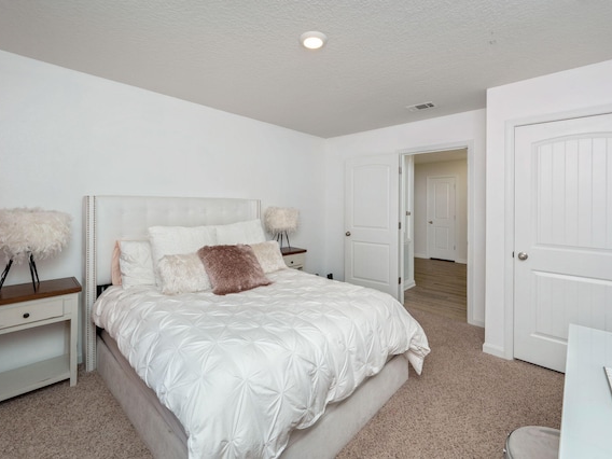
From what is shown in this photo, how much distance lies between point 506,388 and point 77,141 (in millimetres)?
3894

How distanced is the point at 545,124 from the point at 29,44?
3909 millimetres

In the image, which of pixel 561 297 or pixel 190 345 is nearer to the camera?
pixel 190 345

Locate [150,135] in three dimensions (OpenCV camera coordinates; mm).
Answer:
(-1498, -910, 2942)

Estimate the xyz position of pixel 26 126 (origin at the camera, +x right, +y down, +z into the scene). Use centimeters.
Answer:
(-211, -78, 232)

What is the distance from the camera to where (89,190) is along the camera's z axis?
2611 mm

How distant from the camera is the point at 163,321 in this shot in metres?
1.69

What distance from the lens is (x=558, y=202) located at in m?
2.42

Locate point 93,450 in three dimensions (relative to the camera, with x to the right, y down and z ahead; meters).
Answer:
(-1.15, 1.20, 1.66)

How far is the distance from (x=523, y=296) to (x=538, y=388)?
74 cm

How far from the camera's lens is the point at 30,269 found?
234 cm

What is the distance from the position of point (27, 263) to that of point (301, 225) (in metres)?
3.01

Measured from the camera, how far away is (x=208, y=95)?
9.80 feet

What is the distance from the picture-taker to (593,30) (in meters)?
1.83

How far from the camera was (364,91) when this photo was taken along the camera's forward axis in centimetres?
283

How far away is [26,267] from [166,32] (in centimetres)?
202

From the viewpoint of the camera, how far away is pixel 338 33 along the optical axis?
1901 mm

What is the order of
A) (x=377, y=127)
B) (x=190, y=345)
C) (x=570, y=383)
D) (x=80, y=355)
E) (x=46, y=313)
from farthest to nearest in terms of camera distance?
(x=377, y=127), (x=80, y=355), (x=46, y=313), (x=190, y=345), (x=570, y=383)

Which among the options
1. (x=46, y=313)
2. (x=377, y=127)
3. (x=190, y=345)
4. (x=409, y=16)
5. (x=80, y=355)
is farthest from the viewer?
(x=377, y=127)

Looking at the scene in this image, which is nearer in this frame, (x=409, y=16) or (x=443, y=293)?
(x=409, y=16)

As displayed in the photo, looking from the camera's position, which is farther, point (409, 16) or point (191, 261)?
point (191, 261)

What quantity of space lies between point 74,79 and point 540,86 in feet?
12.6

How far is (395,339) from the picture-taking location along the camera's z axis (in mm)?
2009
